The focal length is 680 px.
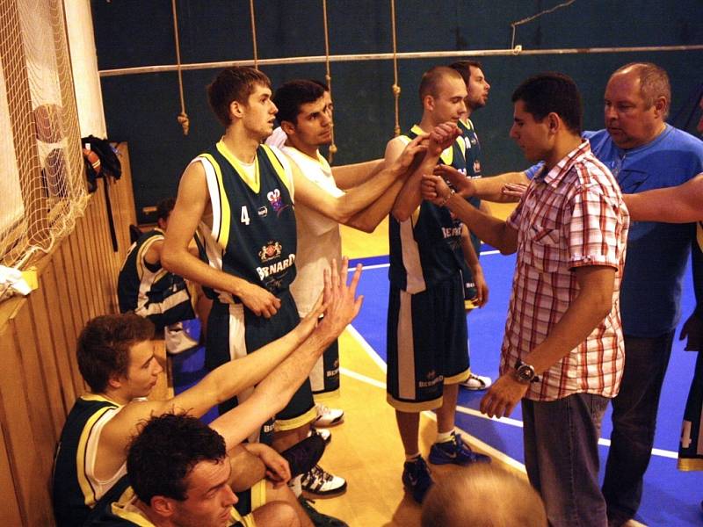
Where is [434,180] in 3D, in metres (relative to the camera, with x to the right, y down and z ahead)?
(0.33, -0.33, 2.73)

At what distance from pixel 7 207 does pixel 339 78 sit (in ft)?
24.0

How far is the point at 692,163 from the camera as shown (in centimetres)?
263

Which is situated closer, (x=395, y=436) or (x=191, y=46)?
(x=395, y=436)

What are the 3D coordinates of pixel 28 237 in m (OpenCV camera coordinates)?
(-1.33, -0.11, 2.82)

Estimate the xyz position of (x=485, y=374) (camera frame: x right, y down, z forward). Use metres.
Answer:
(0.88, 0.73, 4.50)

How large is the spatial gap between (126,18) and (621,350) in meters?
7.99

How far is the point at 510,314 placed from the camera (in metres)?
2.49

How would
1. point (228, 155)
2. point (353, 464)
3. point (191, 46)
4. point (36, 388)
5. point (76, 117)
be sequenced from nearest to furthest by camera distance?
point (36, 388) < point (228, 155) < point (353, 464) < point (76, 117) < point (191, 46)

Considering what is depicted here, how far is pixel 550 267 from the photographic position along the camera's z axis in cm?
224

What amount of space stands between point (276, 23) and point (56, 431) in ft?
25.0

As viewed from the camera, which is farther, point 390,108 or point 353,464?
point 390,108

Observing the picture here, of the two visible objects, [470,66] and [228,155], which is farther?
[470,66]

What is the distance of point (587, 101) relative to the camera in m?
10.4

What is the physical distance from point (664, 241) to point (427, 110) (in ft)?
4.09

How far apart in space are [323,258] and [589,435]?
4.85 ft

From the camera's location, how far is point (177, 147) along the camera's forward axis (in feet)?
29.9

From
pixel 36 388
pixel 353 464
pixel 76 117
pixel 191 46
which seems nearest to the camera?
pixel 36 388

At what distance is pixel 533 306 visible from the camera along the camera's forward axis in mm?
2330

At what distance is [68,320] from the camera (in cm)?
295

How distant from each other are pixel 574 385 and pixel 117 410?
1462 mm

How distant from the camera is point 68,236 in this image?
326cm

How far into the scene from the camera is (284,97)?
10.5ft
